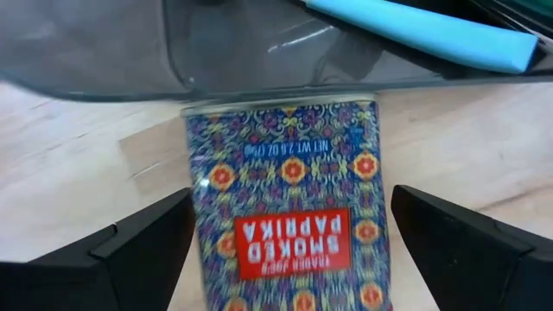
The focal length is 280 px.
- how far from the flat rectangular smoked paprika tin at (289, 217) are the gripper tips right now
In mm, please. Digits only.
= 13
